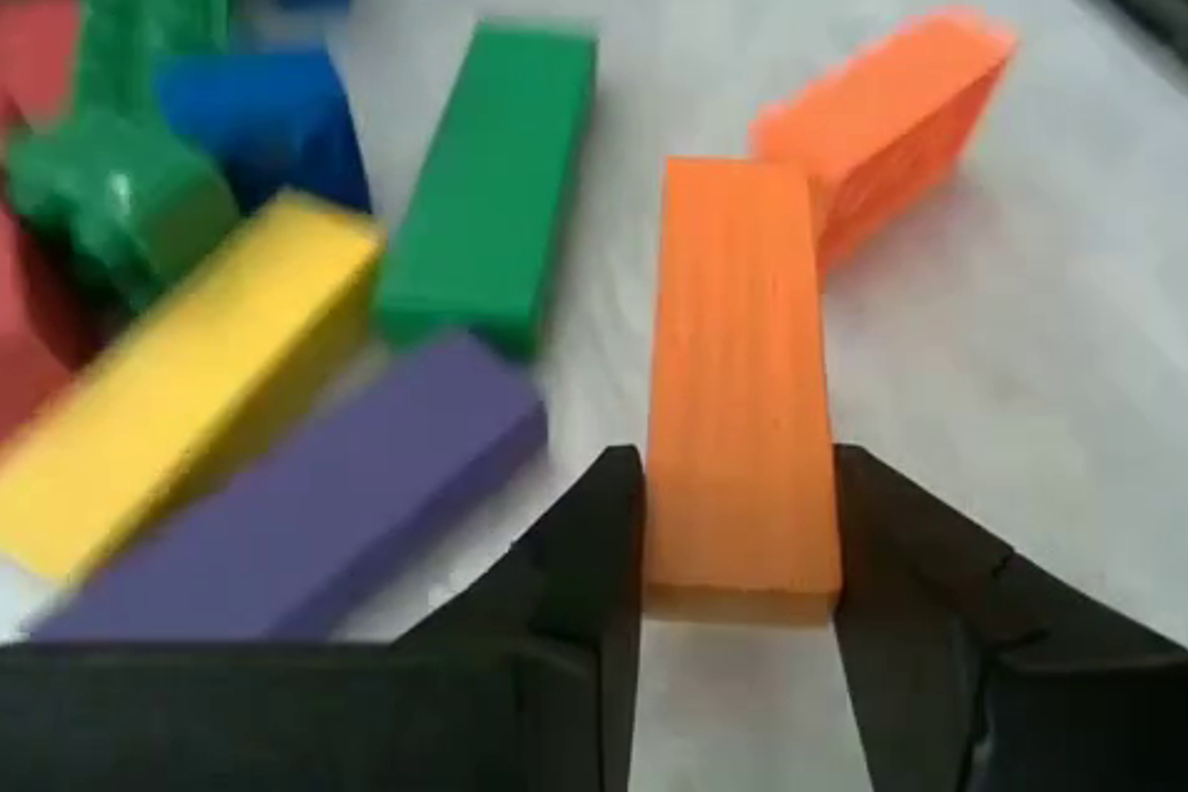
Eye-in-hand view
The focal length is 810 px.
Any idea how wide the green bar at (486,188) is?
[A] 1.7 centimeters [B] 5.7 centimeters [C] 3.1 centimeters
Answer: [C]
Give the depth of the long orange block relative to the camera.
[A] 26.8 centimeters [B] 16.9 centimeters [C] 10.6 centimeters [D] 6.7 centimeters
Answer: [C]
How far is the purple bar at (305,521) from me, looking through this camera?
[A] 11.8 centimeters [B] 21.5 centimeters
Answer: [A]
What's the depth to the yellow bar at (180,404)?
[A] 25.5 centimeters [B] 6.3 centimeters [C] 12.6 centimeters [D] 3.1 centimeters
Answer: [C]
